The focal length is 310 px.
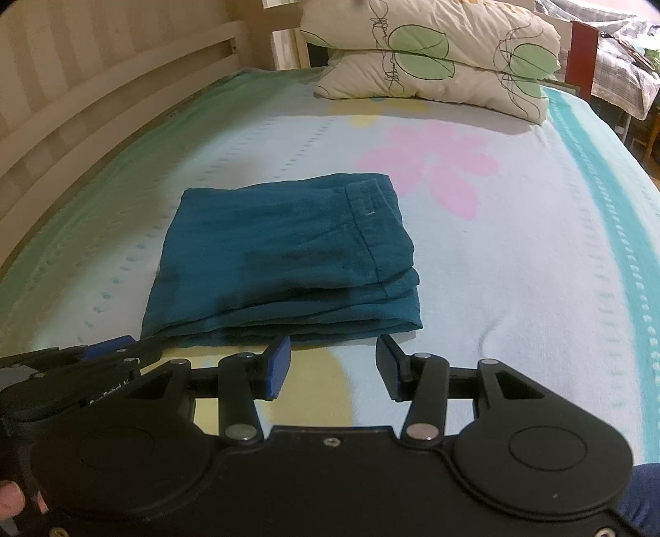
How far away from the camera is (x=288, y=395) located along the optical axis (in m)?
0.233

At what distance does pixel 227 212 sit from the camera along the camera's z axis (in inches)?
12.95

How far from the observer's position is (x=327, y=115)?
1.911 ft

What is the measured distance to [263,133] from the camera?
560 millimetres

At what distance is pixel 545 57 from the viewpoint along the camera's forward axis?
1.253 ft

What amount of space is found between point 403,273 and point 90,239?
0.531 m

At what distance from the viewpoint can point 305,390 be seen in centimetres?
23.4

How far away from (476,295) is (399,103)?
521 millimetres

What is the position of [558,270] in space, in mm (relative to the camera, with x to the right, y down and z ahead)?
(245, -11, 275)

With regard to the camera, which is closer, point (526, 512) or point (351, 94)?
point (526, 512)

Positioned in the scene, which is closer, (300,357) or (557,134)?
(300,357)

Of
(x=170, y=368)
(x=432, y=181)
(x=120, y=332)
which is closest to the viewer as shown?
(x=170, y=368)

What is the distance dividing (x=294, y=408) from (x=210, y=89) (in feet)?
3.419

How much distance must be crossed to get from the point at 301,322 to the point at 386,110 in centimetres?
52.4

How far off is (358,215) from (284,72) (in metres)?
0.929

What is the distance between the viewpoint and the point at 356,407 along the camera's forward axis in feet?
0.727

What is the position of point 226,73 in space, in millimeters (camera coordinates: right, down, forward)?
(-385, -728, 859)

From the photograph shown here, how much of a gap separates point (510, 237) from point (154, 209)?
52.2 centimetres

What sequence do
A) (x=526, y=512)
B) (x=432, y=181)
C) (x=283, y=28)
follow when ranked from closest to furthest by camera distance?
(x=526, y=512) → (x=432, y=181) → (x=283, y=28)

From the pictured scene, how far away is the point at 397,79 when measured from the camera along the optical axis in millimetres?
561

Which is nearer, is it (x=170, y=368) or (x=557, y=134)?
(x=170, y=368)

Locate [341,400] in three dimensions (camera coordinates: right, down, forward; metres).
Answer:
(0.005, 0.093, 0.226)

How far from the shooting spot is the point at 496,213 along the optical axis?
339 mm
